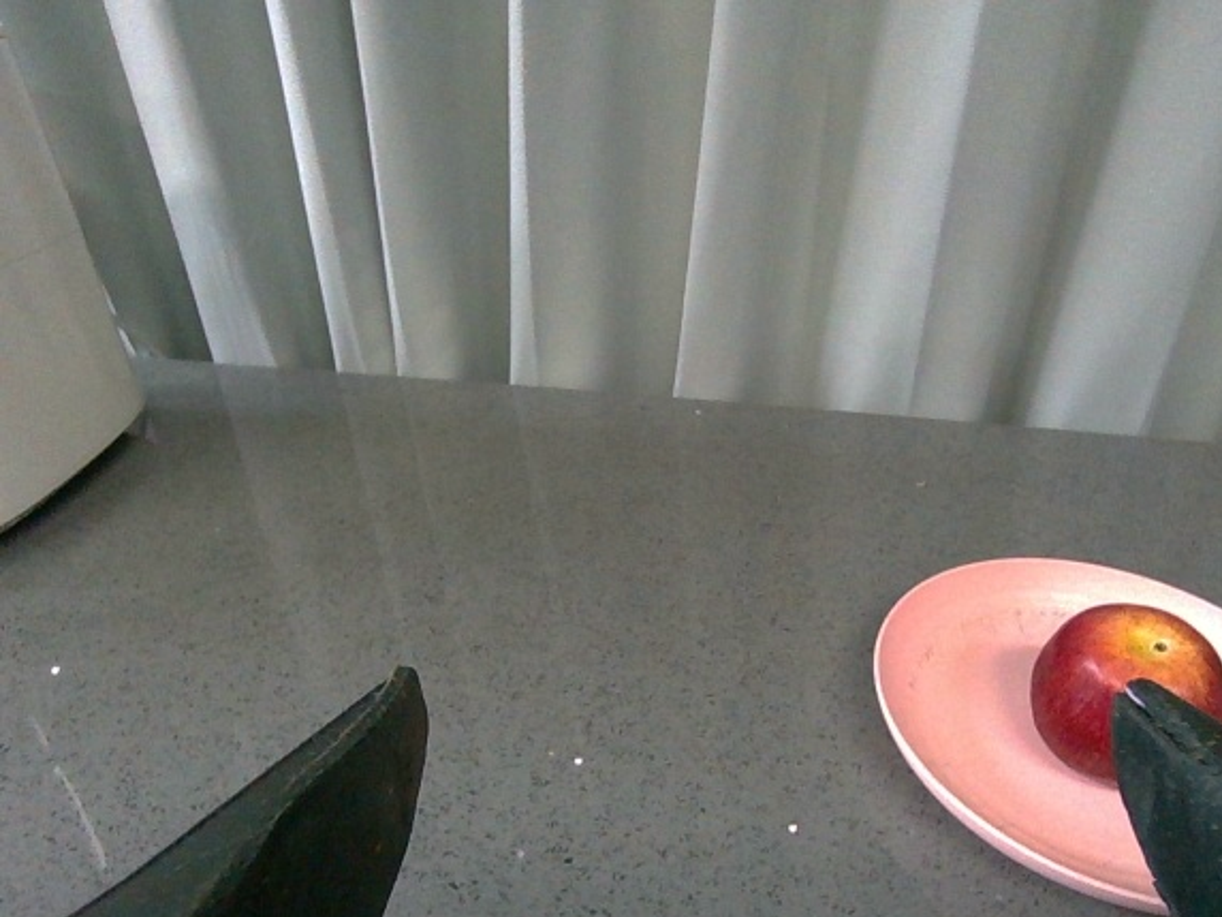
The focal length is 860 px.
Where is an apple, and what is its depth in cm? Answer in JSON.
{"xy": [1111, 670], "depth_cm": 36.6}
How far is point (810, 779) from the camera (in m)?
0.40
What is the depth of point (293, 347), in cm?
81.6
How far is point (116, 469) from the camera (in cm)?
65.7
